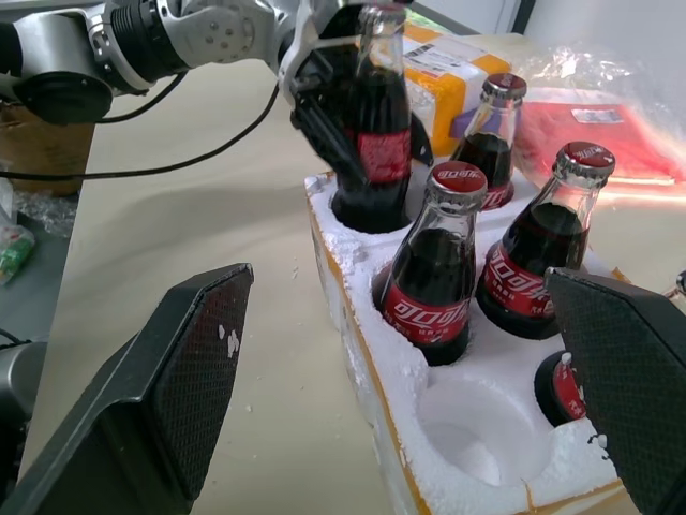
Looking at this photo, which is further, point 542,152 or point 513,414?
point 542,152

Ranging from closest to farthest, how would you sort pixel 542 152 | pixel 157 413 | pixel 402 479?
pixel 157 413, pixel 402 479, pixel 542 152

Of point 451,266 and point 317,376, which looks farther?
point 317,376

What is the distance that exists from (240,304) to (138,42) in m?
0.312

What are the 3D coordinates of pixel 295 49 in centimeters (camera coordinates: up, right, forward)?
(13.6, -2.7, 27.5)

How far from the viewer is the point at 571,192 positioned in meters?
0.217

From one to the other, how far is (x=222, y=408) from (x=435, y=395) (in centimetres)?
19.0

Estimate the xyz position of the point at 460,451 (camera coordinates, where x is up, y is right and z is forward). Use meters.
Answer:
(-0.111, 0.071, 0.244)

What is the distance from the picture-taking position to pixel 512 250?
0.821ft

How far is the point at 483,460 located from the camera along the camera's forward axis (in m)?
0.239

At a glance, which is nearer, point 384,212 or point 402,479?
point 402,479

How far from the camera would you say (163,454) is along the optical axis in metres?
0.061

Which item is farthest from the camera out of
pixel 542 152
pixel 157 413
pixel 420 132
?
pixel 542 152

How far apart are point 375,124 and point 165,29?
184mm

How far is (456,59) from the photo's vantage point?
499 millimetres

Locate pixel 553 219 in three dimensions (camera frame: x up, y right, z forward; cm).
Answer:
(2.1, 11.7, 22.9)

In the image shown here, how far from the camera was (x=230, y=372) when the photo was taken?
0.084 m

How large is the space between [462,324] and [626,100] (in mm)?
556

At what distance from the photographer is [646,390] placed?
67 millimetres

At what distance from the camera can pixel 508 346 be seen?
0.262m

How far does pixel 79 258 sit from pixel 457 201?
0.358 metres

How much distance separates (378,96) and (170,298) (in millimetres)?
206

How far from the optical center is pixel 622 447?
2.90 inches
